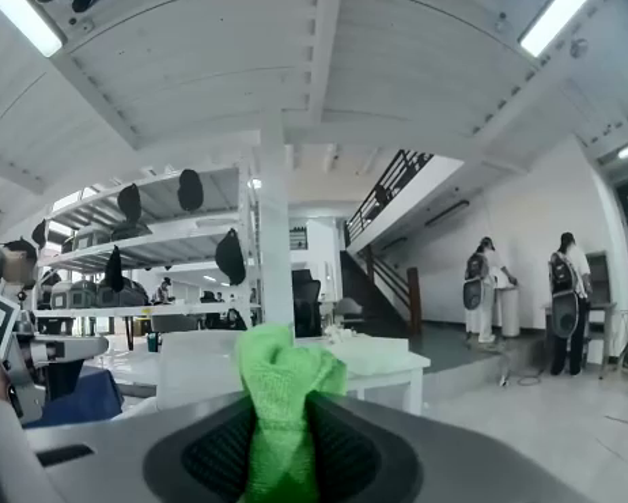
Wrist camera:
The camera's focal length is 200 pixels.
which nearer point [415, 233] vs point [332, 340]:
Point [332, 340].
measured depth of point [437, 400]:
1.48 m.
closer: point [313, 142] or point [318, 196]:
Point [313, 142].
